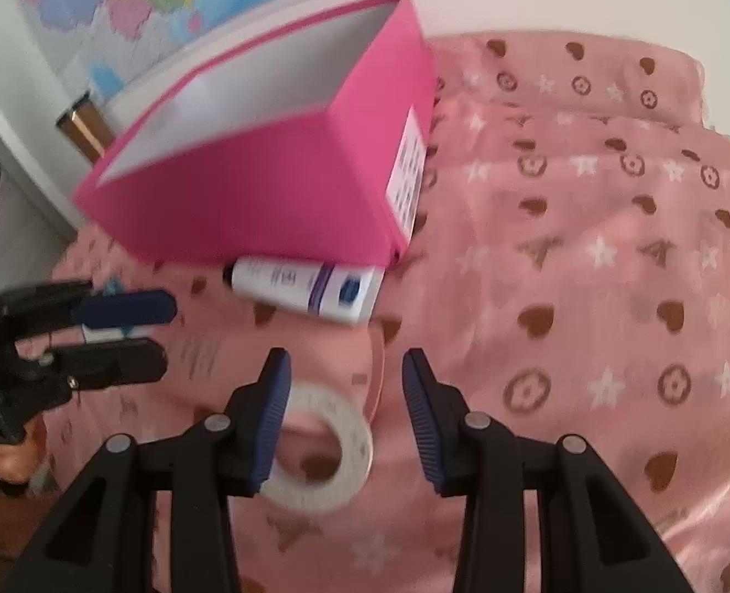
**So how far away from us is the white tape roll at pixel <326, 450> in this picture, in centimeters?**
Approx. 14.5 cm.

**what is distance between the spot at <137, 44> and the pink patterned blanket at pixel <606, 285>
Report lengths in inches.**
Approx. 26.0 in.

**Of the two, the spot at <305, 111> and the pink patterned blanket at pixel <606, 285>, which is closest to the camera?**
The spot at <305, 111>.

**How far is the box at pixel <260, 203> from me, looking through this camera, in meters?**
Approx. 0.165 m.

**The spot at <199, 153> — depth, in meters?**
Approx. 0.139 m.

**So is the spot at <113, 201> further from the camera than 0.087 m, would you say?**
Yes.

